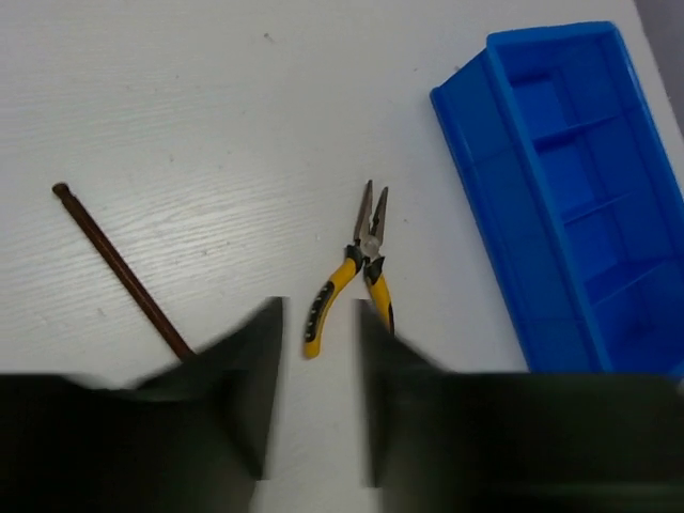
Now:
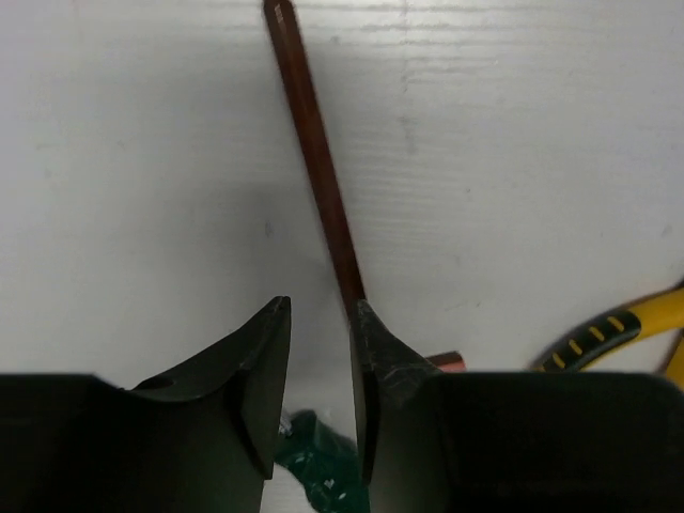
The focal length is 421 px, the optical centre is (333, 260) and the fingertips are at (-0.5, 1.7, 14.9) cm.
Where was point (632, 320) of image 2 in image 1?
[330, 284]
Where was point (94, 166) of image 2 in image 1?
out of view
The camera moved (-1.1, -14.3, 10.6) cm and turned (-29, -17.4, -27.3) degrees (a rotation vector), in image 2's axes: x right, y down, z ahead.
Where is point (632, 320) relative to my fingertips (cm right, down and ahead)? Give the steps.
Same point in image 1: (330, 284)
Lens distortion: small
Corrected for the turn = (330, 284) rotated by (29, 17.4, 27.3) degrees = (510, 90)
Shift in y = 90 − 320 = -230 px
Pixels from centre = 90 − 260 = -170 px
Depth = (focal length × move down − pixels from centre × move ahead) ÷ shift = (421 × (-14.3) − (-170) × 10.6) ÷ (-230) = (-6020.3 − (-1802)) ÷ (-230) = -4218.3 ÷ (-230) = 18.3 cm
Right of the camera ≈ 13.2 cm
Down from the camera ≈ 2.6 cm
Offset = (right, down, depth) − fingertips = (13.2, 2.6, 18.3) − (-0.5, 1.7, 14.9) = (13.7, 0.9, 3.4) cm
Between the fingers? no
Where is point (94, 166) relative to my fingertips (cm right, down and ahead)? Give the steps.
Same point in image 1: out of view, so can't triangulate
Depth ≈ 15.2 cm
Right of the camera = (x − centre x) × depth ÷ focal length = (94 − 333) × 15.2 ÷ 421 = -8.6 cm
Down from the camera = (y − centre y) × depth ÷ focal length = (166 − 260) × 15.2 ÷ 421 = -3.4 cm
Offset = (right, down, depth) − fingertips = (-8.6, -3.4, 15.2) − (-0.5, 1.7, 14.9) = (-8.1, -5.1, 0.3) cm
Between the fingers? no
